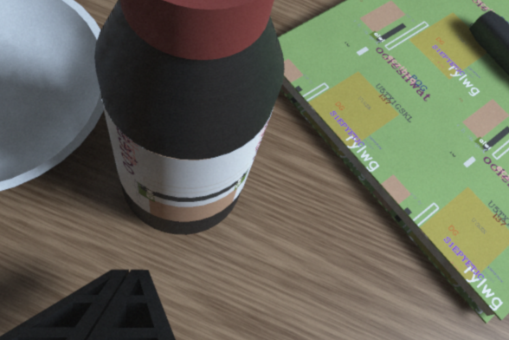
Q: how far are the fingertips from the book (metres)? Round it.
0.13
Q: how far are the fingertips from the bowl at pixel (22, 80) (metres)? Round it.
0.10
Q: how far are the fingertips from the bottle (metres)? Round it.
0.06
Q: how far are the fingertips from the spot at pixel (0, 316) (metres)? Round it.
0.05
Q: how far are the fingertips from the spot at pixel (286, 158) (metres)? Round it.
0.08
